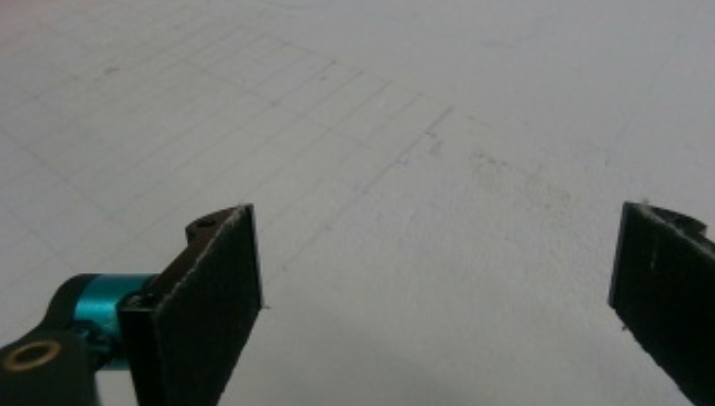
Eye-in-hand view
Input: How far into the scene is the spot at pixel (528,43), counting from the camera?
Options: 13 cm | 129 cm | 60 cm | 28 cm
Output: 28 cm
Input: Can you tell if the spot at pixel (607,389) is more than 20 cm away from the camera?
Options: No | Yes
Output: No
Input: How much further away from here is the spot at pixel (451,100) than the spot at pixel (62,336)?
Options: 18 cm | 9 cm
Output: 18 cm
